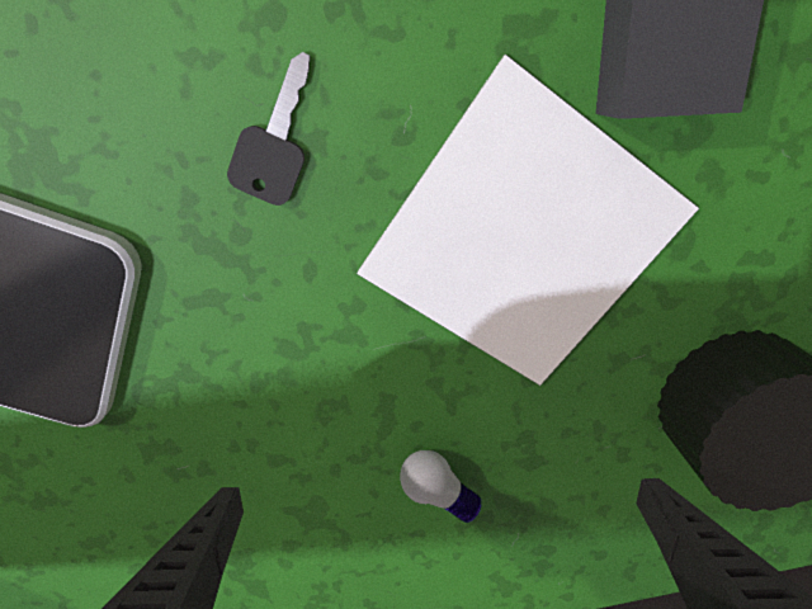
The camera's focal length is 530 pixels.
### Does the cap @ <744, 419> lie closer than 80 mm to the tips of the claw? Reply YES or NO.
NO

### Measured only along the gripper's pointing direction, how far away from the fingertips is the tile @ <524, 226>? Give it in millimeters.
53 mm

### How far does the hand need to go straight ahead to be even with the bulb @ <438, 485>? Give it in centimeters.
3.5 cm

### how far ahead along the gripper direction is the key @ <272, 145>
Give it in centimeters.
5.1 cm

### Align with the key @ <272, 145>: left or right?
left

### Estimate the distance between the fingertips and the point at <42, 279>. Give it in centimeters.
13.8 cm

